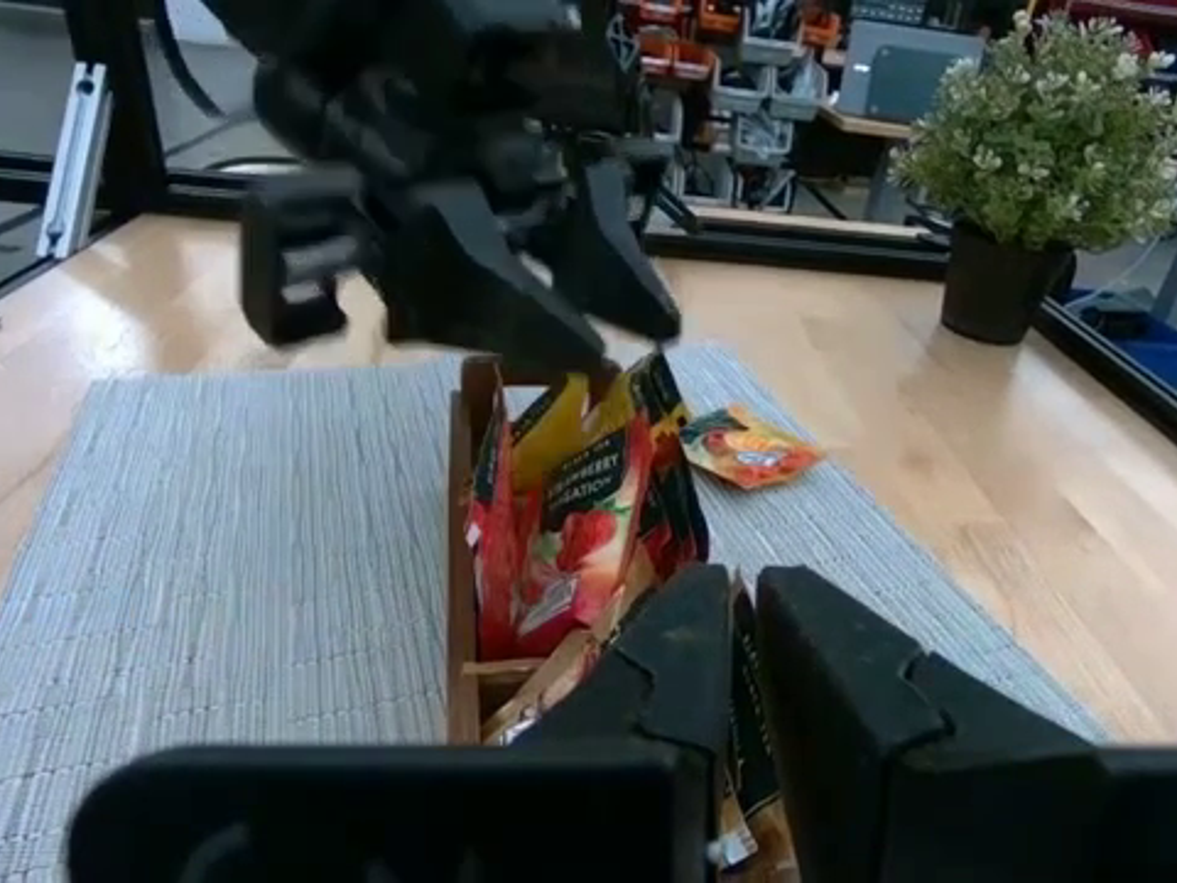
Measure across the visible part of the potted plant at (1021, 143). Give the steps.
True size: about 15.5 cm
Edges: (961, 62), (1100, 249)
Apparent size = sqrt((1100 - 961)^2 + (249 - 62)^2) = 233 px
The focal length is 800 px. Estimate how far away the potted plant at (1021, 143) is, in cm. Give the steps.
Distance from the camera = focal length * true size / apparent size = 800 * 15.5 / 233 = 53.2 cm
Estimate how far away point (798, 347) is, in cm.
55.4
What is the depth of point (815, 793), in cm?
7.8
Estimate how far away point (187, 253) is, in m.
0.560
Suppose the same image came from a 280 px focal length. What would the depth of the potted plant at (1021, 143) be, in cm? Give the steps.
Distance from the camera = focal length * true size / apparent size = 280 * 15.5 / 233 = 18.6 cm
